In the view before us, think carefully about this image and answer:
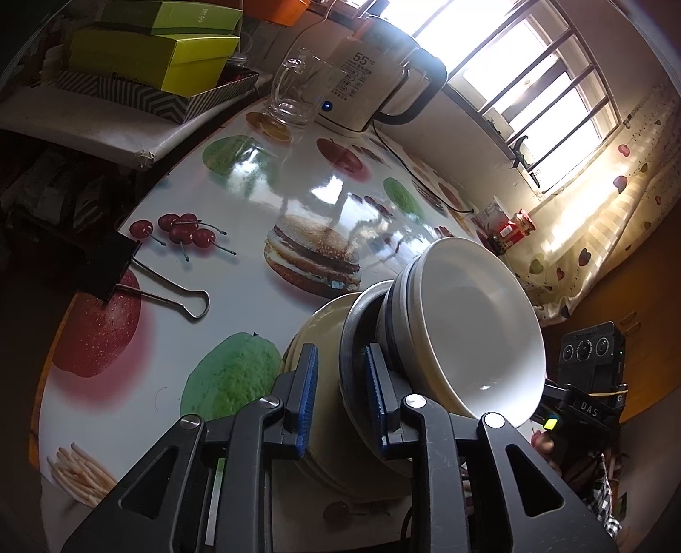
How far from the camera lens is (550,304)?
702 mm

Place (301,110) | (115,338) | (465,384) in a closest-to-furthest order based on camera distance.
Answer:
1. (115,338)
2. (465,384)
3. (301,110)

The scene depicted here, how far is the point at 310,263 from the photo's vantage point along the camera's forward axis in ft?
0.736

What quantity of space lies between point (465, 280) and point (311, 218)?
159 millimetres

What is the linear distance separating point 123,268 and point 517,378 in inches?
10.40

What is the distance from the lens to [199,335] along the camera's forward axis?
0.143 meters

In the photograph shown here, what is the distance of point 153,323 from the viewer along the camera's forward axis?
0.129 metres

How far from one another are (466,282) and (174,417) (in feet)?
0.642

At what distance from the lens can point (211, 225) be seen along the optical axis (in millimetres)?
186

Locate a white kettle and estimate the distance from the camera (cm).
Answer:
(375, 81), 34.1 cm

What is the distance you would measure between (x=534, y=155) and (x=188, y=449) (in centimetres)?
103.8

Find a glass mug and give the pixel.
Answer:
(294, 94)

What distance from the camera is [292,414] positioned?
0.073m

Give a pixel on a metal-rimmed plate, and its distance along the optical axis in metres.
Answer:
(353,340), 0.128 metres

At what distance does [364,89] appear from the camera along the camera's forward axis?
353mm

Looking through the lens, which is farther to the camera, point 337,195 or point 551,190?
point 551,190

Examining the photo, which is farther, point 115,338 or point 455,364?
point 455,364

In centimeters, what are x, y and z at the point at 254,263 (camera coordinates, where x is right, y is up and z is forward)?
(-6.4, 1.7, 19.2)

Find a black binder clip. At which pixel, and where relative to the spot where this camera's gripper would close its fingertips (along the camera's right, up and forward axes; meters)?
(115, 268), offset (-0.145, 0.046, -0.006)

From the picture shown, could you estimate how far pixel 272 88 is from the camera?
28.6cm

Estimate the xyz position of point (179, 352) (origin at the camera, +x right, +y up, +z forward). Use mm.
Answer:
(-94, -39, 131)
